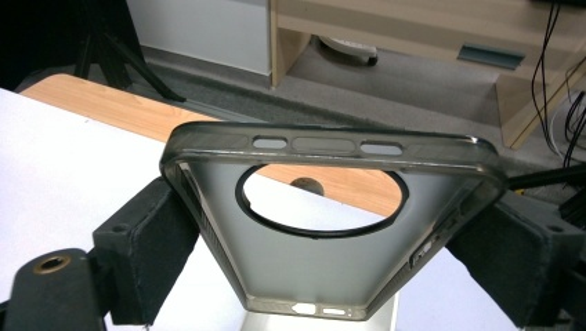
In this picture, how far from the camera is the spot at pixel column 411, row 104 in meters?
1.599 metres

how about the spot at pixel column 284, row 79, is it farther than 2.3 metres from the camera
no

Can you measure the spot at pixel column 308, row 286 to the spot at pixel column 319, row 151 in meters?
0.100 metres

